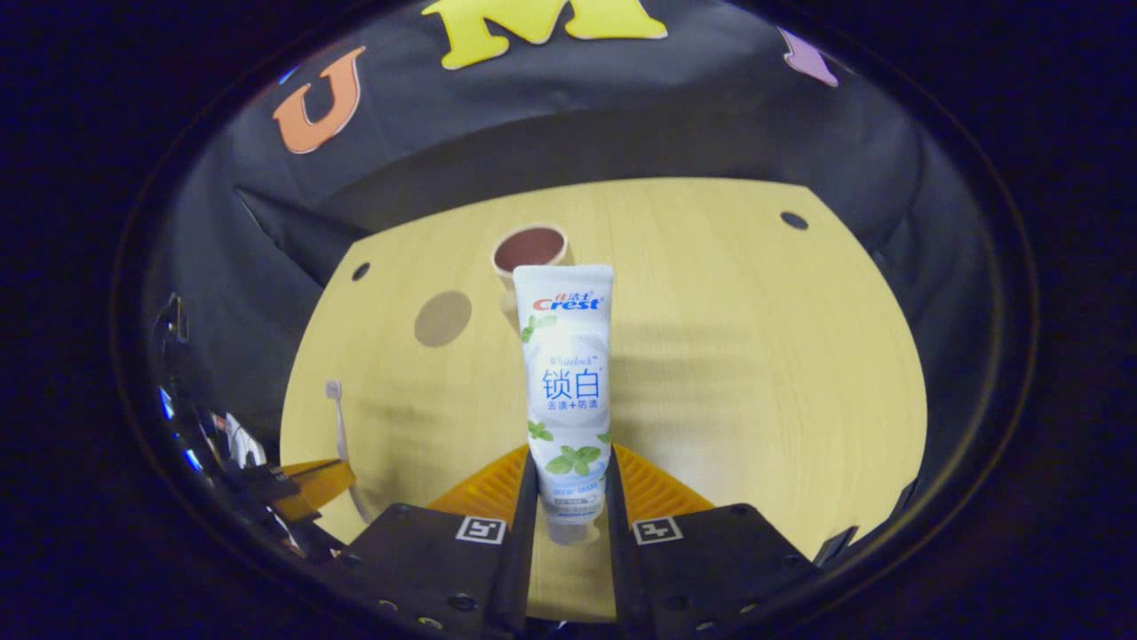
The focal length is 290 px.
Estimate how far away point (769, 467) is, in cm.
17.0
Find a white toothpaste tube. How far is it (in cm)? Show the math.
Position in the image: (562, 292)
Endpoints: (528, 404), (608, 404)
Span in pixels = 608 − 528 = 80 px
Actual span ≈ 3.3 cm
Distance = focal length × actual span / span in pixels = 290 × 3.3 / 80 = 12.0 cm
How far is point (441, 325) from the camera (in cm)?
31.7
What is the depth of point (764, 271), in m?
0.264
